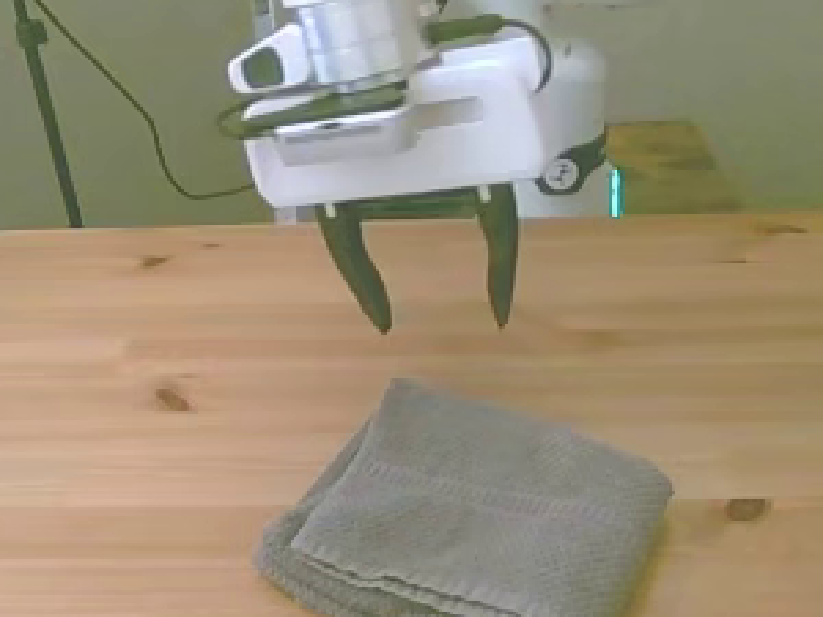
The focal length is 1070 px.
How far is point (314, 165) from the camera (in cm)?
68.7
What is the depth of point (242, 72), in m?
0.661
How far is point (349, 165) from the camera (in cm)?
67.6
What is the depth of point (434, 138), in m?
0.642
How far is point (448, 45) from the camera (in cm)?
62.8
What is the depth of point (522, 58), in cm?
61.3
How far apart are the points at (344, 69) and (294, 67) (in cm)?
3.5
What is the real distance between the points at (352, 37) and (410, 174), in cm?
9.4
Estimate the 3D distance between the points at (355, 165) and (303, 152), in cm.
3.7
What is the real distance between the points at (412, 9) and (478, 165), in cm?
9.8
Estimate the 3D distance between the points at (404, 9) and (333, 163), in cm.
11.2
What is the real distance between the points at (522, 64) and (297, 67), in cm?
13.2
